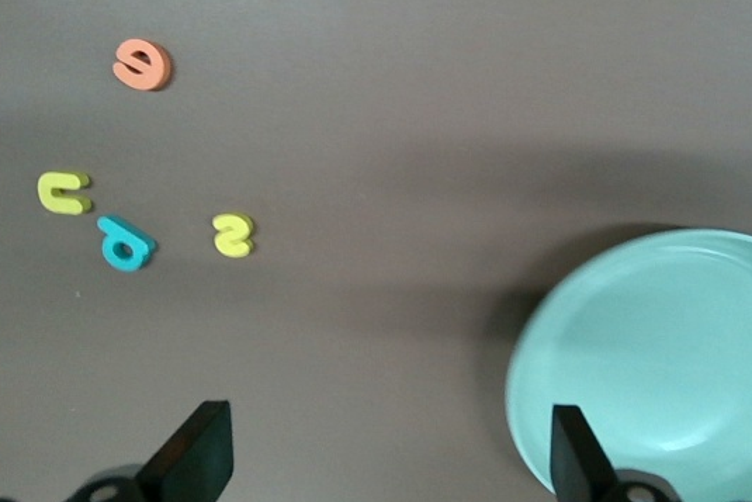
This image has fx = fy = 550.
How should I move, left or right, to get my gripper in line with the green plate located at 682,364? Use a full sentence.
Measured against the claw, the green plate located at 682,364 lies right.
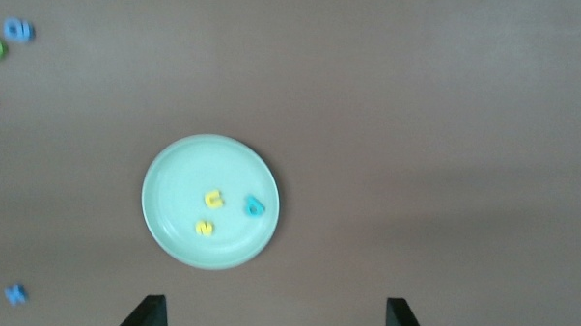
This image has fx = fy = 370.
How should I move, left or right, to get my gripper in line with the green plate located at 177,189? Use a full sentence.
Measured against the claw, the green plate located at 177,189 lies left.
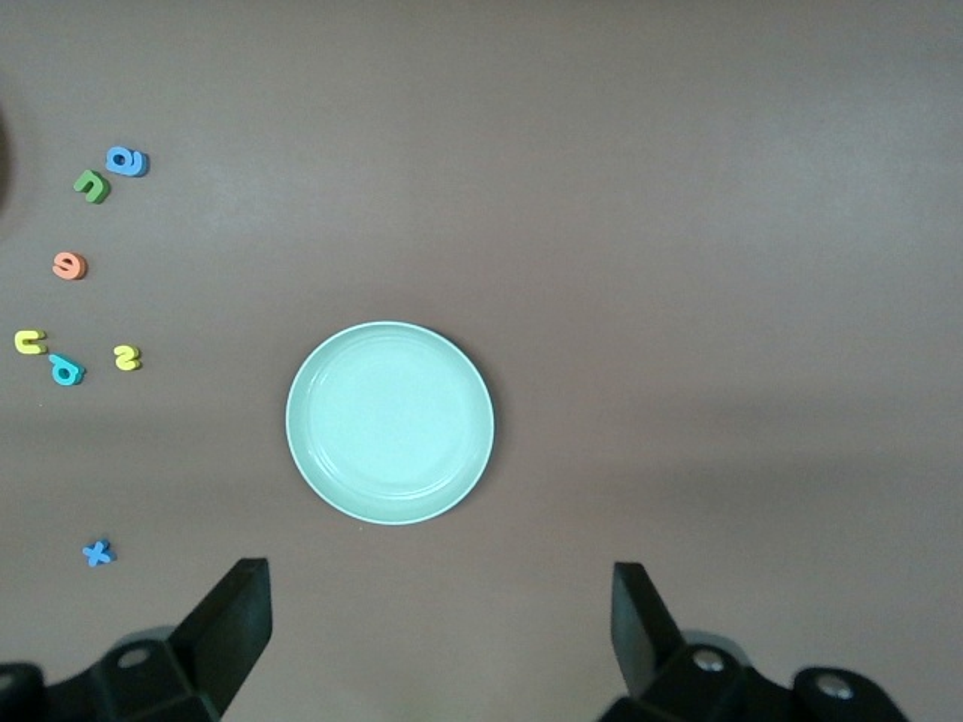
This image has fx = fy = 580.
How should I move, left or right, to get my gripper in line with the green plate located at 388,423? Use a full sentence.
Measured against the claw, the green plate located at 388,423 lies left.
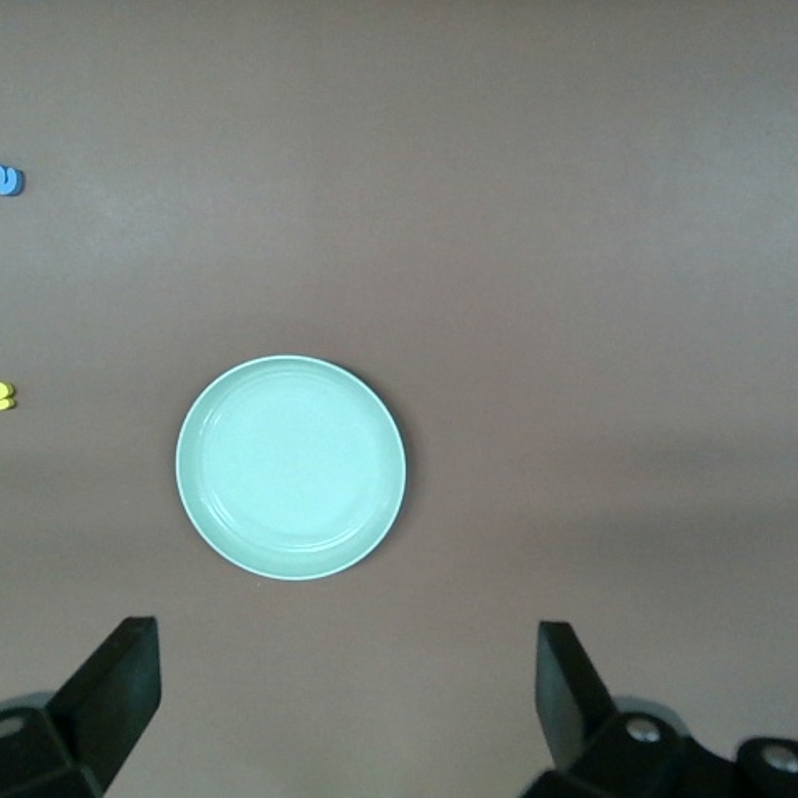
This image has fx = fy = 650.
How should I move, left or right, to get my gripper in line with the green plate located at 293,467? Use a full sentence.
Measured against the claw, the green plate located at 293,467 lies left.
